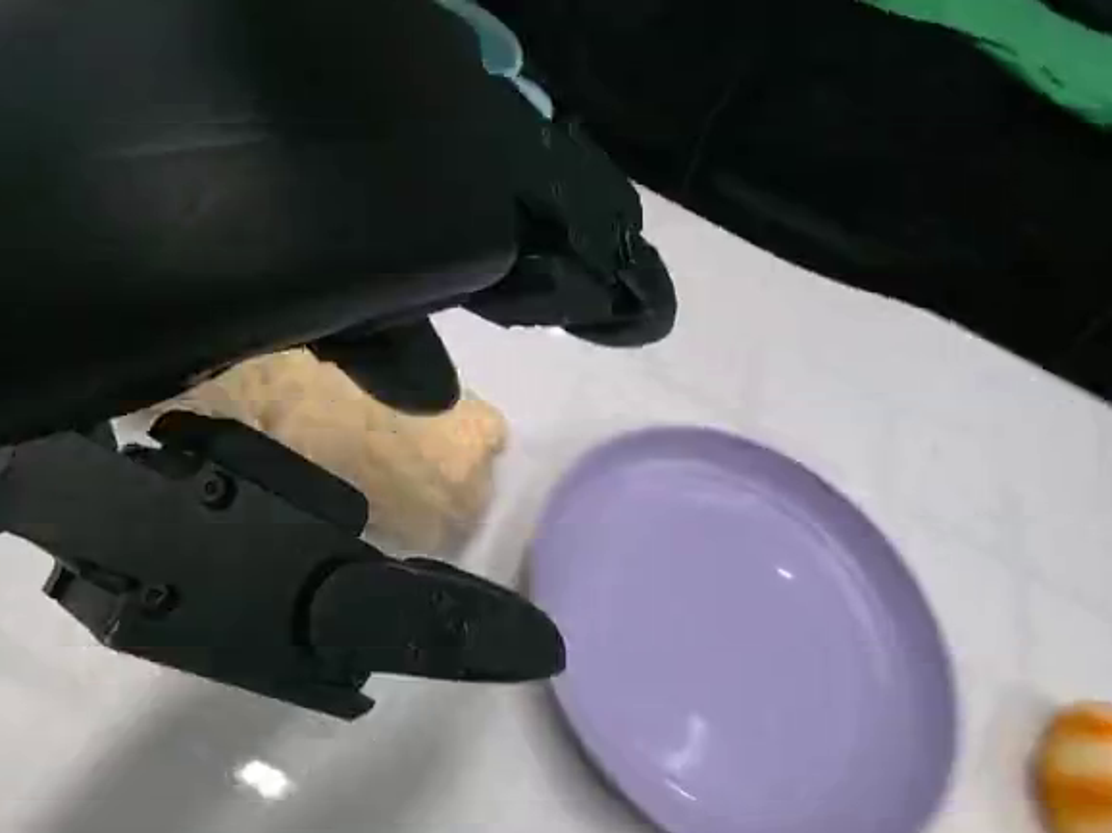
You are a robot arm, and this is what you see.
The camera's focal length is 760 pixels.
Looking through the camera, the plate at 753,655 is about 0.332 metres away.
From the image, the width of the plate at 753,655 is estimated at 0.196 metres.
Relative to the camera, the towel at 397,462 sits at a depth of 0.298 metres.
